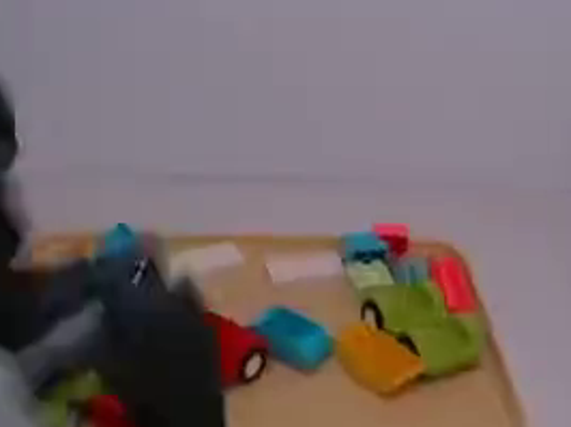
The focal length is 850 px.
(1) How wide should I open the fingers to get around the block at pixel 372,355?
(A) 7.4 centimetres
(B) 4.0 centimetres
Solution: (B) 4.0 centimetres
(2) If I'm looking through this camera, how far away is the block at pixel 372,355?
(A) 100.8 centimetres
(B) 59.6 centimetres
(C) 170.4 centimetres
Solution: (B) 59.6 centimetres
